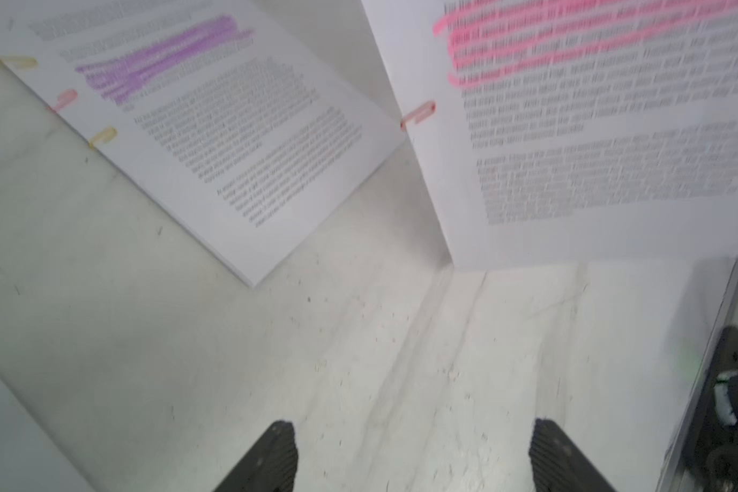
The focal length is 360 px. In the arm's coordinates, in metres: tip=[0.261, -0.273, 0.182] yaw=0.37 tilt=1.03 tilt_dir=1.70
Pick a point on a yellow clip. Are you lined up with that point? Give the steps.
Yellow clip: at (19, 61)
Spot straight below the gripper: (308, 444)
Error right in the image ≈ -0.243 m
Error up in the image ≈ 0.233 m
Image right, in the arm's axes = (cos(yaw), sin(yaw)) = (cos(0.37), sin(0.37)) = (0.932, 0.362)
Image up, in the arm's axes = (-sin(yaw), cos(yaw)) = (-0.362, 0.932)
Move = error right × image right + error up × image up = -0.243 × (0.932, 0.362) + 0.233 × (-0.362, 0.932) = (-0.311, 0.129) m
Goal = tip + move = (0.261, -0.273) + (-0.311, 0.129) = (-0.050, -0.144) m
Length of the move = √((-0.311)² + 0.129²) = 0.337 m
Lined up (within 0.02 m)? 0.337 ≥ 0.02, so no
